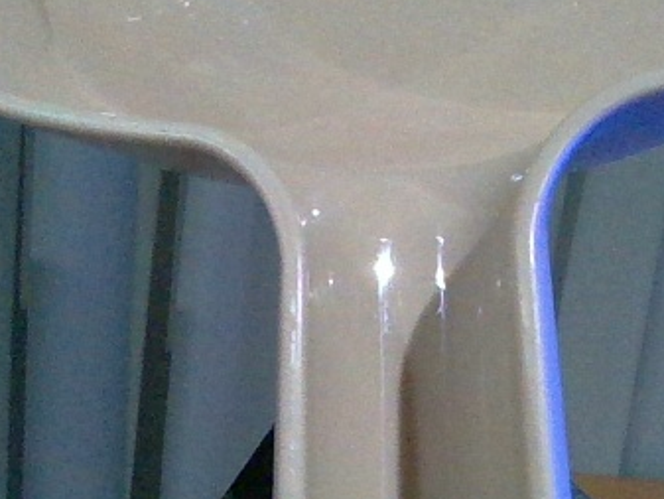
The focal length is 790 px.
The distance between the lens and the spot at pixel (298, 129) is 16.2 cm.
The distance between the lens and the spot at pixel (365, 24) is 17.4 cm.
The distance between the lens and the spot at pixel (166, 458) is 71.9 cm.
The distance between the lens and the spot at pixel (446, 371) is 8.8 cm.
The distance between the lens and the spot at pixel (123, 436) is 72.5 cm.
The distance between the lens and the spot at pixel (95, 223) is 68.4 cm.
